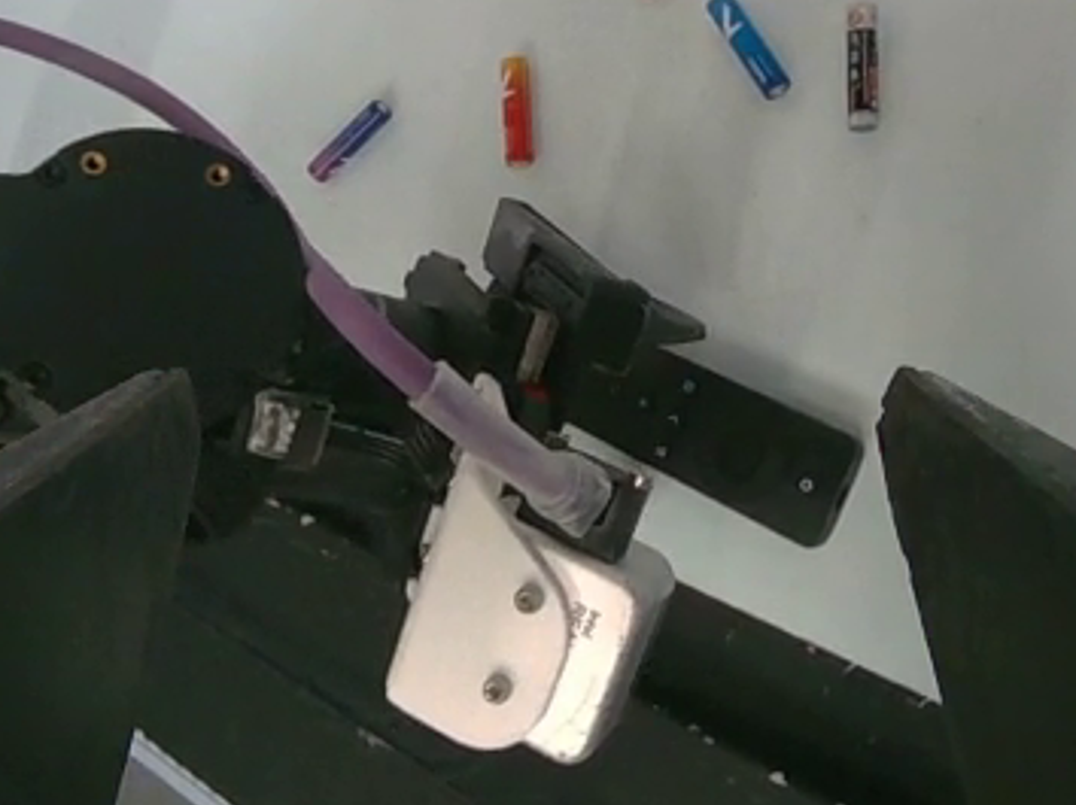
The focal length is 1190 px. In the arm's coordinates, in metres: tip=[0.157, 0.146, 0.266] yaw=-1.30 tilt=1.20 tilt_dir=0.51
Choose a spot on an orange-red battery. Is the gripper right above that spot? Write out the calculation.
Orange-red battery: at (515, 77)
Spot straight below the gripper: (976, 477)
Offset right in the image ≈ -0.158 m
Offset up in the image ≈ 0.158 m
Image right, in the arm's axes = (cos(yaw), sin(yaw)) = (cos(-1.30), sin(-1.30)) = (0.267, -0.964)
Image up, in the arm's axes = (-sin(yaw), cos(yaw)) = (0.964, 0.267)
Move = offset right × image right + offset up × image up = -0.158 × (0.267, -0.964) + 0.158 × (0.964, 0.267) = (0.110, 0.194) m
Target = tip + move = (0.157, 0.146) + (0.110, 0.194) = (0.267, 0.340) m
Length of the move = √(0.110² + 0.194²) = 0.223 m
Lined up (within 0.02 m)? 0.223 ≥ 0.02, so no
